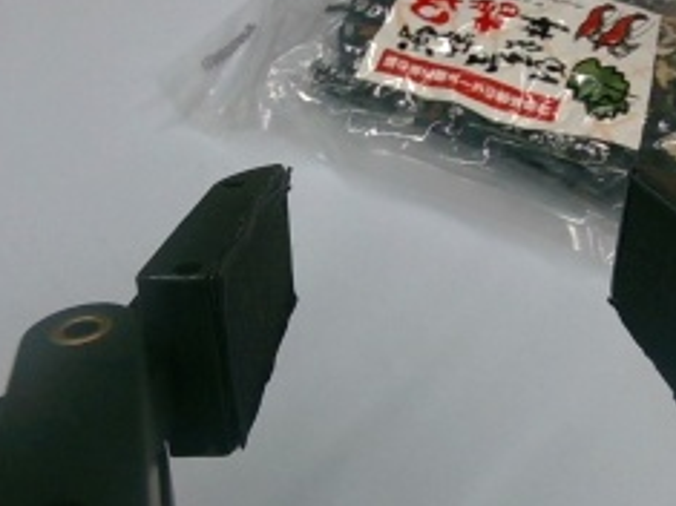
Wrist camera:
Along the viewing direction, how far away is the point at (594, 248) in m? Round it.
0.23
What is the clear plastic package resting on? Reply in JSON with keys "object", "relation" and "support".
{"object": "clear plastic package", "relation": "on", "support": "pale grey-white surface"}
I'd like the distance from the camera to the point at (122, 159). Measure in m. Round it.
0.26
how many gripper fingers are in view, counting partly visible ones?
Two gripper fingers are in view.
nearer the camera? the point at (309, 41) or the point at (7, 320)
point at (7, 320)
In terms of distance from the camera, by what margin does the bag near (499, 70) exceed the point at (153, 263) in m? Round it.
0.18
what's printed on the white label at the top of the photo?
It has black and red Japanese writing, a red banner, red pepper-like drawings and a green leafy drawing.
